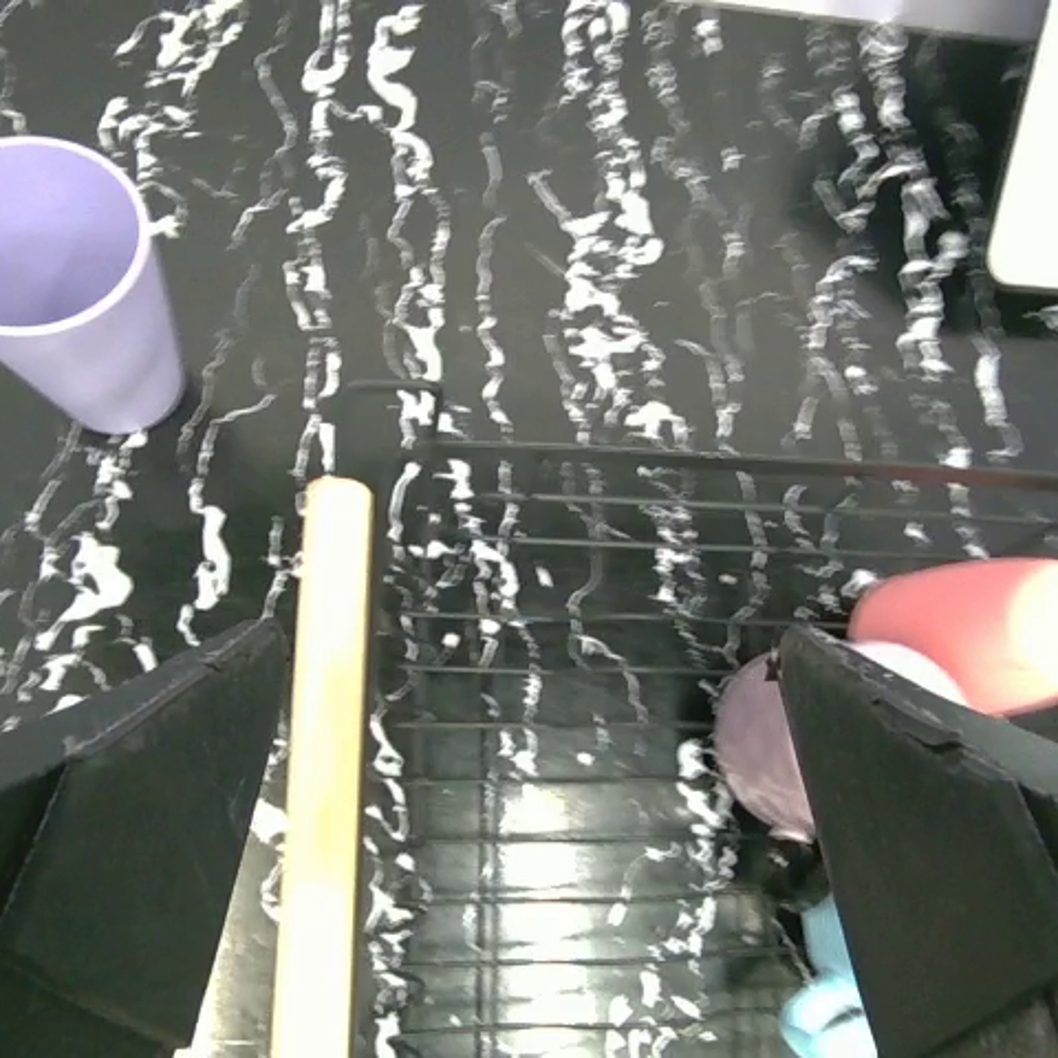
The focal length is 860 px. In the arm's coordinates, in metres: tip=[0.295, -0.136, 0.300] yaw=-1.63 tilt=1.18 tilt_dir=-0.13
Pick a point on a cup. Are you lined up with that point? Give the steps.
Cup: pixel (25, 243)
Spot straight below the gripper: (431, 752)
Gap right in the picture ≈ -0.191 m
Gap up in the picture ≈ 0.204 m
Picture right, in the arm's axes = (cos(yaw), sin(yaw)) = (cos(-1.63), sin(-1.63)) = (-0.059, -0.998)
Picture up, in the arm's axes = (-sin(yaw), cos(yaw)) = (0.998, -0.059)
Move = gap right × picture right + gap up × picture up = -0.191 × (-0.059, -0.998) + 0.204 × (0.998, -0.059) = (0.215, 0.179) m
Target = tip + move = (0.295, -0.136) + (0.215, 0.179) = (0.510, 0.043) m
Length of the move = √(0.215² + 0.179²) = 0.280 m
Lined up (within 0.02 m)? 0.280 ≥ 0.02, so no
